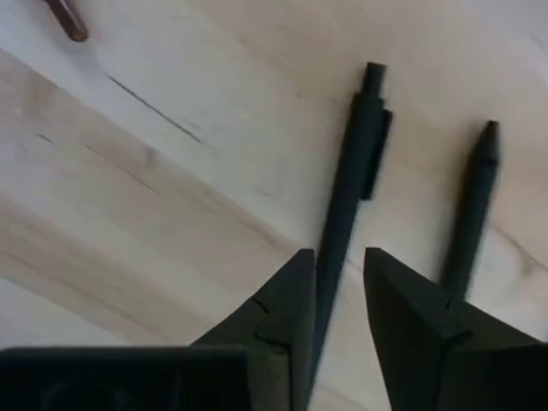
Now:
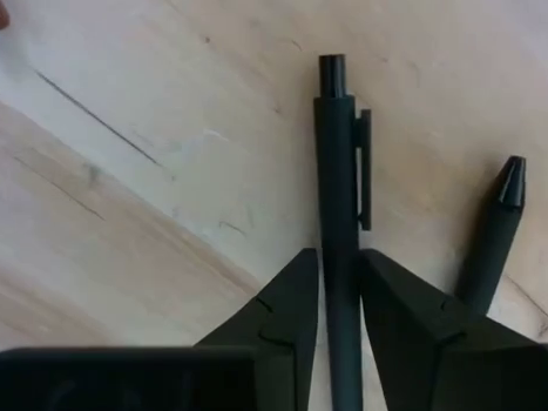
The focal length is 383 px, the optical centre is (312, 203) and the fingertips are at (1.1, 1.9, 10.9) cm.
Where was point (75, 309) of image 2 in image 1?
[135, 273]
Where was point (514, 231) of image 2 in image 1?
[496, 185]
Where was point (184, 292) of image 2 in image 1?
[226, 252]
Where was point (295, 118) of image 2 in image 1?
[314, 100]
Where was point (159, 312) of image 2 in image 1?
[204, 271]
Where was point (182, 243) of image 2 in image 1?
[222, 209]
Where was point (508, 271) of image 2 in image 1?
[493, 219]
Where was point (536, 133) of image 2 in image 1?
[507, 101]
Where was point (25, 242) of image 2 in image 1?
[94, 215]
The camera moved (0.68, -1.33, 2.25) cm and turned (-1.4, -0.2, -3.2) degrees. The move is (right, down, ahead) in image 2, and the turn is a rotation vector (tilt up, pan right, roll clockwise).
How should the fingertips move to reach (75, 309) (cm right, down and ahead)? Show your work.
Same point in image 1: (135, 273)
Lens distortion: small
Without the rotation = (135, 273) rotated by (1.4, 0.2, 3.2) degrees = (134, 253)
Disparity in x = 134 - 75 = 59 px
Pixels from centre = 134 - 312 = -178 px
Depth = (focal length * move right - pixels from centre * move ahead) / disparity = (383 * 0.68 - (-178) * 2.25) / 59 = (260.44 - (-400.5)) / 59 = 660.94 / 59 = 11.2 cm
Right of the camera = (x - centre x) * depth / focal length = (75 - 312) * 11.2 / 383 = -6.9 cm
Down from the camera = (y - centre y) * depth / focal length = (309 - 203) * 11.2 / 383 = 3.1 cm
From the fingertips = (right, down, depth) - fingertips = (-6.9, 3.1, 11.2) - (1.1, 1.9, 10.9) = (-8.0, 1.2, 0.3) cm
Would the fingertips close on that exact spot? no
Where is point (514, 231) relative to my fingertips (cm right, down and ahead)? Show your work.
Same point in image 1: (496, 185)
Lens distortion: small
Without the rotation = (496, 185) rotated by (1.4, 0.2, 3.2) degrees = (499, 186)
Disparity in y = 186 - 231 = -45 px
Pixels from centre = 186 - 203 = -17 px
Depth = (focal length * move down - pixels from centre * move ahead) / disparity = (383 * (-1.33) - (-17) * 2.25) / (-45) = (-509.39 - (-38.25)) / (-45) = -471.14 / (-45) = 10.5 cm
Right of the camera = (x - centre x) * depth / focal length = (514 - 312) * 10.5 / 383 = 5.5 cm
Down from the camera = (y - centre y) * depth / focal length = (231 - 203) * 10.5 / 383 = 0.8 cm
From the fingertips = (right, down, depth) - fingertips = (5.5, 0.8, 10.5) - (1.1, 1.9, 10.9) = (4.4, -1.1, -0.4) cm
Would the fingertips close on that exact spot? maybe
